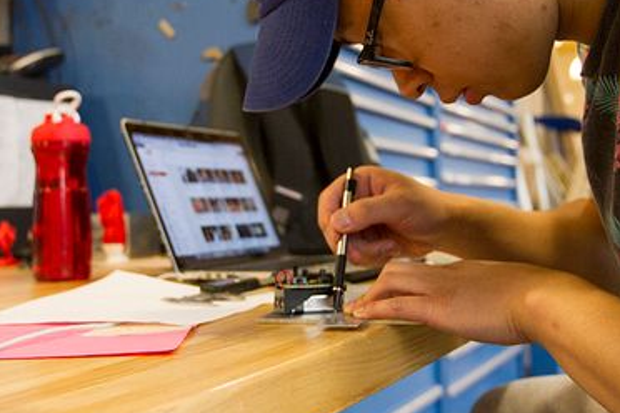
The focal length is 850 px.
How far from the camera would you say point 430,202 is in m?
0.96

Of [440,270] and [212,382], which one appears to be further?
[440,270]

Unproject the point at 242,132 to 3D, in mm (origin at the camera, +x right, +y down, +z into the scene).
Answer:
(-124, -136, 1562)

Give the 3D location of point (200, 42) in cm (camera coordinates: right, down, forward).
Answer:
(-23, -35, 178)

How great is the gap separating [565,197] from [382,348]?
9.68 ft

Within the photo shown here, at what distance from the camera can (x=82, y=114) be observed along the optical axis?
194cm

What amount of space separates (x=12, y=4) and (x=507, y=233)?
1500 millimetres

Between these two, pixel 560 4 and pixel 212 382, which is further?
pixel 560 4

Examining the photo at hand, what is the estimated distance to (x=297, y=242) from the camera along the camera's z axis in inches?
56.7

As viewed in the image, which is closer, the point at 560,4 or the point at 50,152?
the point at 560,4

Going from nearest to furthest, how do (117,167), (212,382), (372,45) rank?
(212,382) → (372,45) → (117,167)

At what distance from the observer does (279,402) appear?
52 centimetres

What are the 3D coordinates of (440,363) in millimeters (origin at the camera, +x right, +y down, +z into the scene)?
(287, 345, 1880)

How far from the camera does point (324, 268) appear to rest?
1.04 metres

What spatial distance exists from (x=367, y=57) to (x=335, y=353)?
28 centimetres

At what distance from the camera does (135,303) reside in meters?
0.83

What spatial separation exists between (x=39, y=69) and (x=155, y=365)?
4.62ft

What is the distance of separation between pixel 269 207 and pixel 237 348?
80 cm

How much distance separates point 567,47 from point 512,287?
3.65 meters

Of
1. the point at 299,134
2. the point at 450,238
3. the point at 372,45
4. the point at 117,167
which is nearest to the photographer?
the point at 372,45

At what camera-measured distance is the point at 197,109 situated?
172cm

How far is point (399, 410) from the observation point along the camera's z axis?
5.34ft

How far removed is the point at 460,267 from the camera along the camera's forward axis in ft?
2.42
